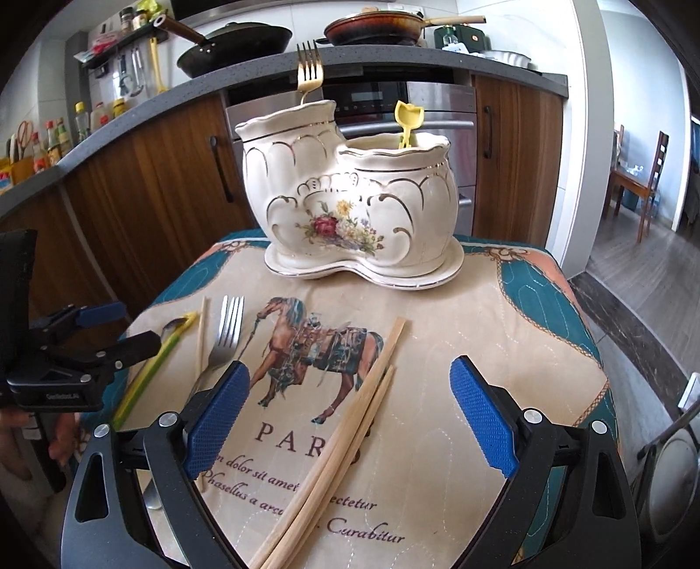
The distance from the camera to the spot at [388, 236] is 0.173 meters.
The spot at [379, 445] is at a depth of 0.125 meters.
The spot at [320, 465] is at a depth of 0.119 meters.
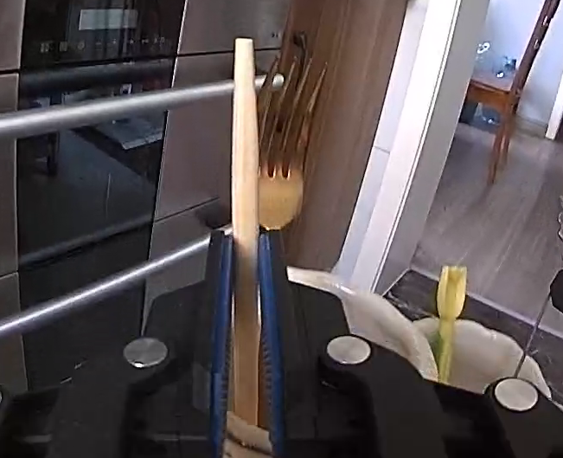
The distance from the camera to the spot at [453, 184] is 2.152 meters.
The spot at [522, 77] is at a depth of 2.071 meters.
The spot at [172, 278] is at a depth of 0.730 meters.
